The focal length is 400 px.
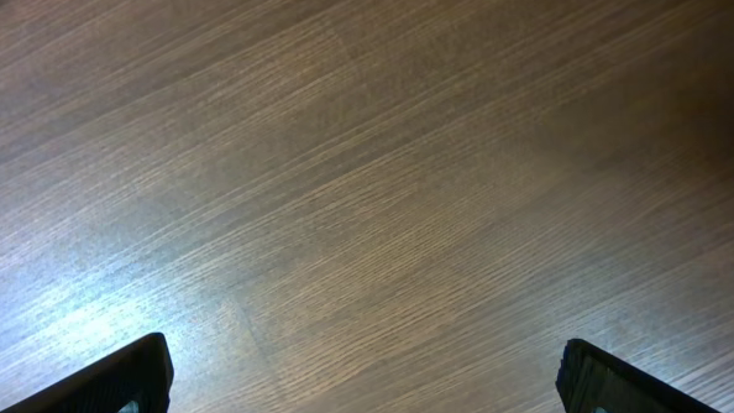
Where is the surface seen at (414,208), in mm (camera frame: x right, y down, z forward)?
(36, 1, 305)

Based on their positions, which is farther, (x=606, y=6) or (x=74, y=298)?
(x=74, y=298)

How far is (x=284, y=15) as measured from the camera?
1.005 feet

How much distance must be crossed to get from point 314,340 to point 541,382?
177mm

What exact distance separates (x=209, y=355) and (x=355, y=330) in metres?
0.117

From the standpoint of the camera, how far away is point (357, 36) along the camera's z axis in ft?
0.999

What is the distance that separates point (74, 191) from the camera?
0.316 meters

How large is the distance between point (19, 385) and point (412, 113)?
37.9 centimetres

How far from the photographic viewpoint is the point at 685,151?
295mm

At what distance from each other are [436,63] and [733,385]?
0.331 meters

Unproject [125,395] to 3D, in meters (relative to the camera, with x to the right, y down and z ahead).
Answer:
(-0.046, 0.036, 0.076)

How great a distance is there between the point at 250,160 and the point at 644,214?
0.302m

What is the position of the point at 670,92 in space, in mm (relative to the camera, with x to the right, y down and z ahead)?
(228, -86, 295)

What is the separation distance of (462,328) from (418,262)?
6.1 cm

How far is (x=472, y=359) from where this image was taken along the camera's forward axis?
305 millimetres

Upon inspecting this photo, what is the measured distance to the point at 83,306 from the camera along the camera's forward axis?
31.8 cm

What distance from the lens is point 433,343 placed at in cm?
30.6

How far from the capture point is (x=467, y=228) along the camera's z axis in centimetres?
30.3

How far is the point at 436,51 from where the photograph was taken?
0.302 metres
